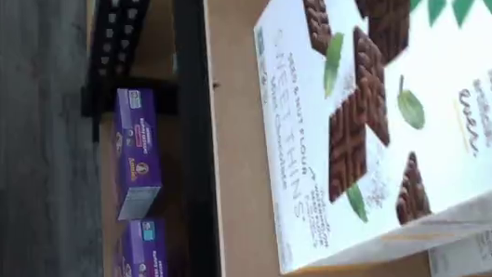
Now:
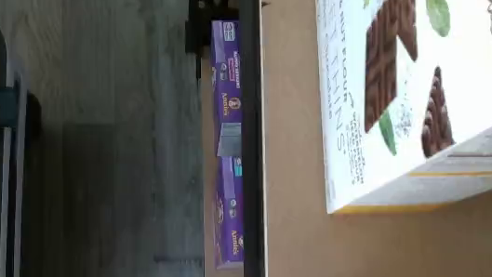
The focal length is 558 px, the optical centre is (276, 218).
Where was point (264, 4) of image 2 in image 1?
[215, 85]
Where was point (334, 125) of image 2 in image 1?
[290, 194]
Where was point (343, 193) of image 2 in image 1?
[302, 255]
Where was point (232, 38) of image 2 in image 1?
[138, 106]
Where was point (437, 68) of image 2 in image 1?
[412, 153]
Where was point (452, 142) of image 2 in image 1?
[429, 212]
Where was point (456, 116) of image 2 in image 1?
[433, 192]
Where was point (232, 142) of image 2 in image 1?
[138, 206]
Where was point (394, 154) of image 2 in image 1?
[365, 221]
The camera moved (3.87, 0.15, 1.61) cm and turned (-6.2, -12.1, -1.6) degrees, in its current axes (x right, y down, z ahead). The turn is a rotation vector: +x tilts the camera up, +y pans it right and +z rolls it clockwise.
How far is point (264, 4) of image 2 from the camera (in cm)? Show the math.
Match in image 1: (215, 85)
Lens distortion: small
Without the rotation = (215, 85) rotated by (6.2, 12.1, 1.6) degrees = (338, 19)
Disparity in x = 338 - 264 = 74 px
Pixels from centre = 338 - 276 = 62 px
Depth = (focal length × move right - pixels from centre × move ahead) / disparity = (558 × 3.87 - 62 × 1.61) / 74 = (2159.46 - 99.82) / 74 = 2059.64 / 74 = 27.8 cm
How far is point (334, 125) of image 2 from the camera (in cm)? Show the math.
Match in image 1: (290, 194)
Lens distortion: small
Without the rotation = (290, 194) rotated by (6.2, 12.1, 1.6) degrees = (413, 133)
Disparity in x = 413 - 334 = 79 px
Pixels from centre = 413 - 276 = 137 px
Depth = (focal length × move right - pixels from centre × move ahead) / disparity = (558 × 3.87 - 137 × 1.61) / 79 = (2159.46 - 220.57) / 79 = 1938.89 / 79 = 24.5 cm
